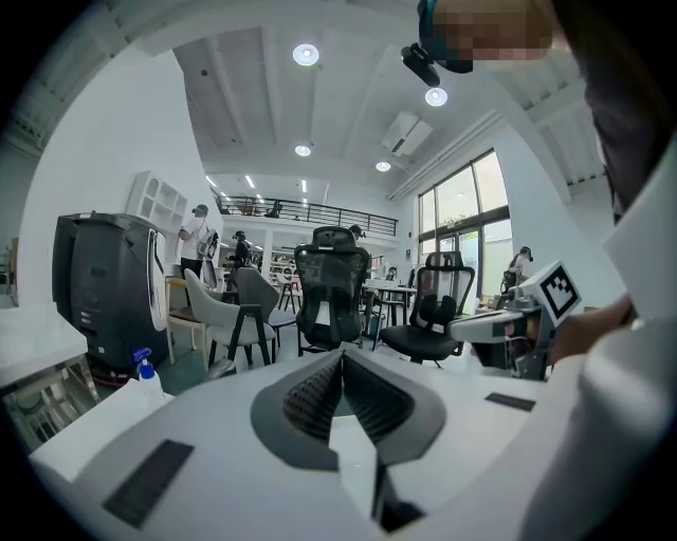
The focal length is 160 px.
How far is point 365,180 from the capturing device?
5.660 metres

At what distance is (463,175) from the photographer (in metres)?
3.472

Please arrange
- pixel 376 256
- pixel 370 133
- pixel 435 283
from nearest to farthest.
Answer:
pixel 435 283
pixel 370 133
pixel 376 256

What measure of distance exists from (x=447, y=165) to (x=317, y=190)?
15.061 ft

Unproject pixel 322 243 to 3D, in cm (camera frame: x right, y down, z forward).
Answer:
(-10.2, -17.4, 97.7)

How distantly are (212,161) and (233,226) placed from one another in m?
2.895

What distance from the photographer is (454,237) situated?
3.956 meters

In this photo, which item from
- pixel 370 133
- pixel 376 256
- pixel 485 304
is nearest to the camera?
pixel 485 304

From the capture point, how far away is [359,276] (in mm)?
1008

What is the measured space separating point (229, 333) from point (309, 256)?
2.193 feet

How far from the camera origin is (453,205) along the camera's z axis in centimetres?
394.2

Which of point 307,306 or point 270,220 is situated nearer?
point 307,306

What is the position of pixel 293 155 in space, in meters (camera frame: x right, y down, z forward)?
(-1.656, -4.269, 4.998)

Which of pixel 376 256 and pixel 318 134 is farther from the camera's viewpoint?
pixel 376 256

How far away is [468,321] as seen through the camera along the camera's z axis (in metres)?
0.173

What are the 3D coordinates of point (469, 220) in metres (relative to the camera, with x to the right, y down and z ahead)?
(3.419, -1.344, 3.384)

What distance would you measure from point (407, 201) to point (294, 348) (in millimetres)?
6307

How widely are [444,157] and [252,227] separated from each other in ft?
21.457

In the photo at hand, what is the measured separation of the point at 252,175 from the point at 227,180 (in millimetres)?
1168

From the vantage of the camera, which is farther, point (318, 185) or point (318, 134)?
point (318, 185)

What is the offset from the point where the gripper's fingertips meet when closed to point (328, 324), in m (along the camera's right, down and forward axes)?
(-0.075, 0.302, 0.911)

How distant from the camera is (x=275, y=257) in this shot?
5502 mm

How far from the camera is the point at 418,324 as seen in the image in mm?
1324

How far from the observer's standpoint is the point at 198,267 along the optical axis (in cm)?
172.3

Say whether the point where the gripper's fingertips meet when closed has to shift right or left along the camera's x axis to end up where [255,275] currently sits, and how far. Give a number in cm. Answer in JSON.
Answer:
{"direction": "left", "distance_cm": 58.2}

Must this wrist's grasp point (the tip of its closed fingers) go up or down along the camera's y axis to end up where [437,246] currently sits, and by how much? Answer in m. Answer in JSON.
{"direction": "up", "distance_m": 0.841}

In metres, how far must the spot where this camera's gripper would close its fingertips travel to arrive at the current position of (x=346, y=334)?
1.003
